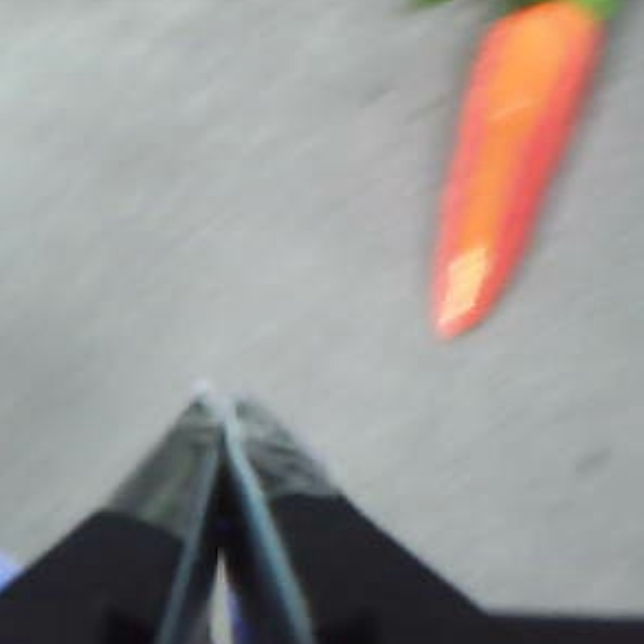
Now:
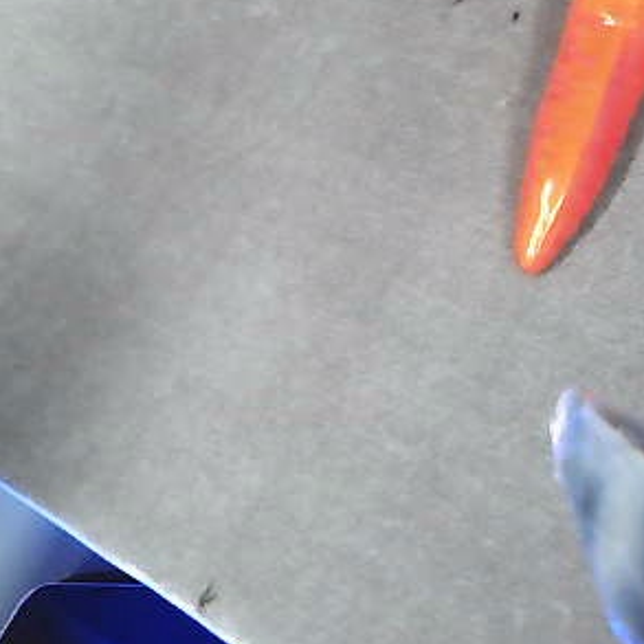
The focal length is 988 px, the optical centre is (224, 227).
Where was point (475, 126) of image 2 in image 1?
[398, 205]
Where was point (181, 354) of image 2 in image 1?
[129, 428]
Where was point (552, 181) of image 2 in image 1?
[471, 248]
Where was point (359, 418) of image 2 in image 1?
hidden
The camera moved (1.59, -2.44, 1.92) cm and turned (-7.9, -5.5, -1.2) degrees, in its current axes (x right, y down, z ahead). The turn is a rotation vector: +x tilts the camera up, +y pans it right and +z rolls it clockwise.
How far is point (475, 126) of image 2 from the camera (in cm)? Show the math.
Same point in image 1: (398, 205)
Lens distortion: small
With the camera's turn undone = (398, 205) rotated by (7.9, 5.5, 1.2) degrees = (503, 70)
Disparity in y = 70 − 126 = -56 px
Pixels from centre = 70 − 227 = -157 px
Depth = (focal length × move down − pixels from centre × move ahead) / disparity = (988 × (-2.44) − (-157) × 1.92) / (-56) = (-2410.72 − (-301.44)) / (-56) = -2109.28 / (-56) = 37.7 cm
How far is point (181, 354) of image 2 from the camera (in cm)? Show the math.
Same point in image 1: (129, 428)
Lens distortion: small
With the camera's turn undone = (129, 428) rotated by (7.9, 5.5, 1.2) degrees = (222, 287)
Disparity in y = 287 − 354 = -67 px
Pixels from centre = 287 − 227 = 60 px
Depth = (focal length × move down − pixels from centre × move ahead) / disparity = (988 × (-2.44) − 60 × 1.92) / (-67) = (-2410.72 − 115.2) / (-67) = -2525.92 / (-67) = 37.7 cm
